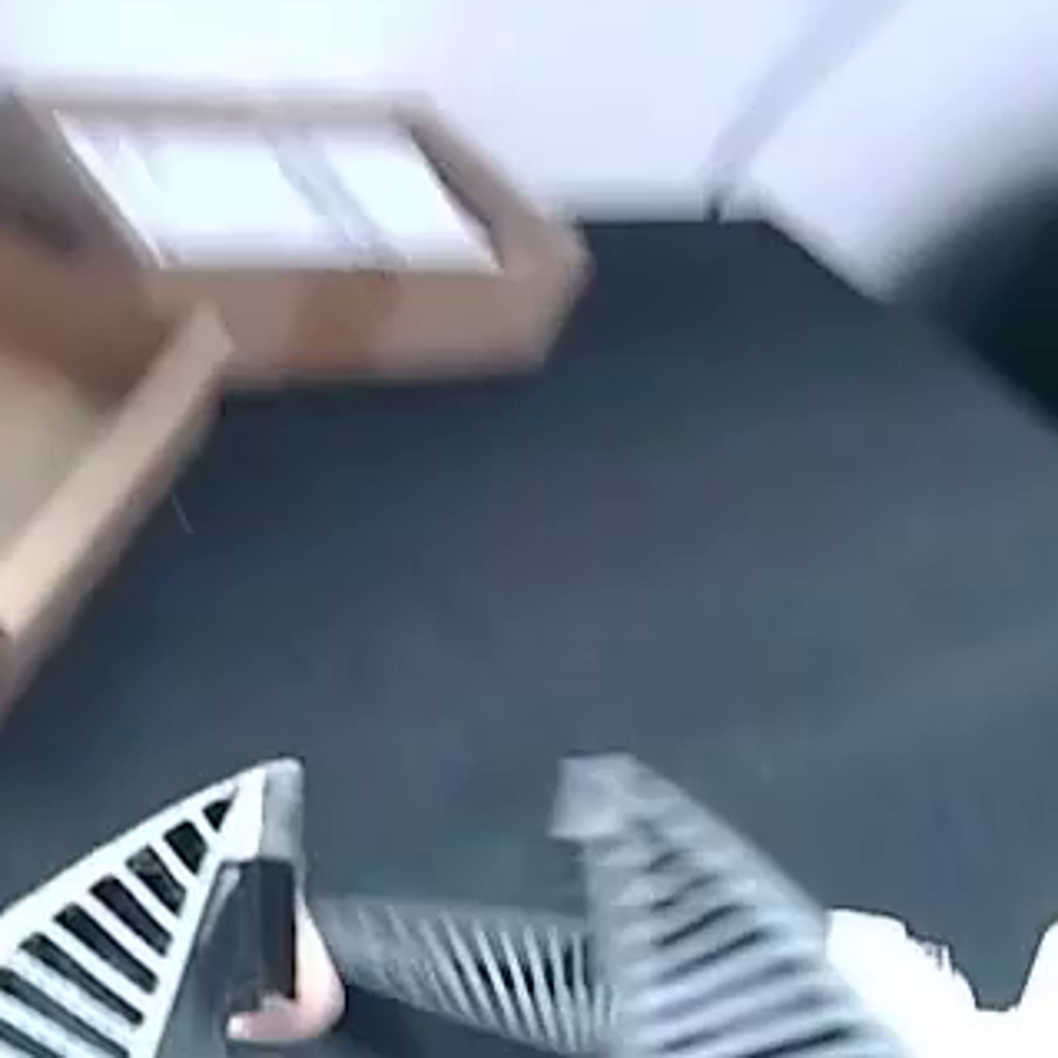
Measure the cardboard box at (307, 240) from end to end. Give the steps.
Actual size ≈ 22.4 cm
Opposite edges: (16, 229), (583, 251)
Apparent size = √((583 - 16)² + (251 - 229)²) = 567 px
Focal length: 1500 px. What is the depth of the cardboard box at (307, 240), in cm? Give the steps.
Distance from the camera = focal length × actual size / apparent size = 1500 × 22.4 / 567 = 59.3 cm
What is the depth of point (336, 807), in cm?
39.3
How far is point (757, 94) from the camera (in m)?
0.82
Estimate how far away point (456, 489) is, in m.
0.54
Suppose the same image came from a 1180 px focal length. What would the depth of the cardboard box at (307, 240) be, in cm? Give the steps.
Distance from the camera = focal length × actual size / apparent size = 1180 × 22.4 / 567 = 46.6 cm
